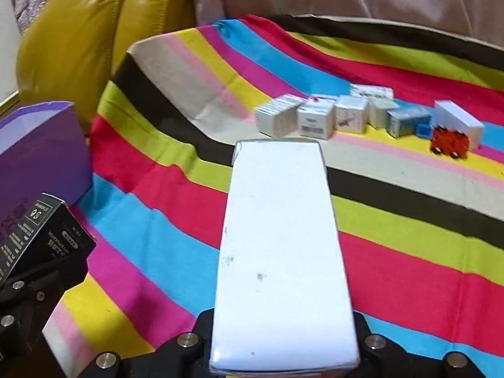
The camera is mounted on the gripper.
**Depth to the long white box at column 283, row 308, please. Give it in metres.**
0.069 metres

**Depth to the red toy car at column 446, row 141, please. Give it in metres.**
0.308 metres

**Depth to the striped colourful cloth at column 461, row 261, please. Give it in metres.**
0.206 metres

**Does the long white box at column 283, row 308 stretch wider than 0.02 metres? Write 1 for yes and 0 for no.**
1

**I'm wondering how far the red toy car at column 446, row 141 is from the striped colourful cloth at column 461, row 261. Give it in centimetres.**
17.8 centimetres

